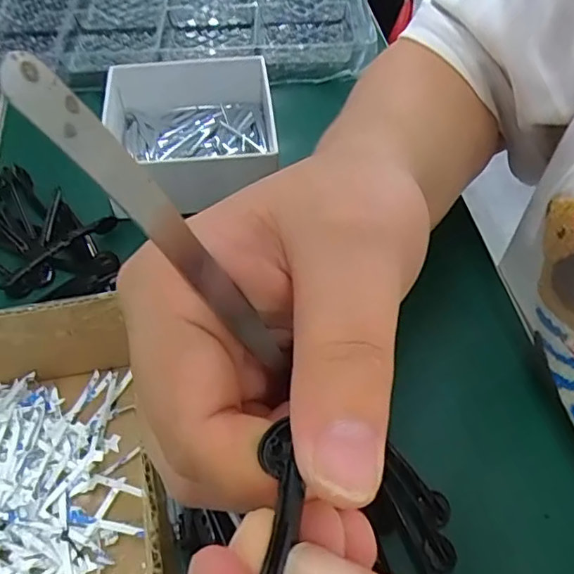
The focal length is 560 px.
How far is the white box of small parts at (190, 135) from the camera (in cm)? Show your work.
Edge pixels: (103, 123), (275, 123)
True size ≈ 11.1 cm
Size in the image = 275 - 103 = 172 px
Depth = focal length · true size / size in the image = 560 · 11.1 / 172 = 36.1 cm
